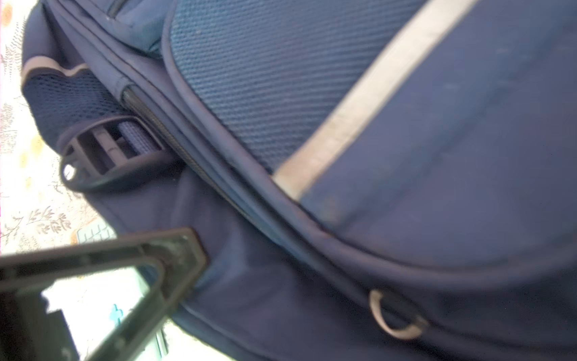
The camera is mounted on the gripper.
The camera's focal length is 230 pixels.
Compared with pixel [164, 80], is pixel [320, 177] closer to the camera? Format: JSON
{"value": true}
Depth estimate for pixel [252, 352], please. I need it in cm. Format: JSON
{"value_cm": 7.5}
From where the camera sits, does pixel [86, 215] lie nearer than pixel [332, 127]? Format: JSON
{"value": false}
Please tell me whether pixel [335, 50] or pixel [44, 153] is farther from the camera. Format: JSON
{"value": "pixel [44, 153]"}
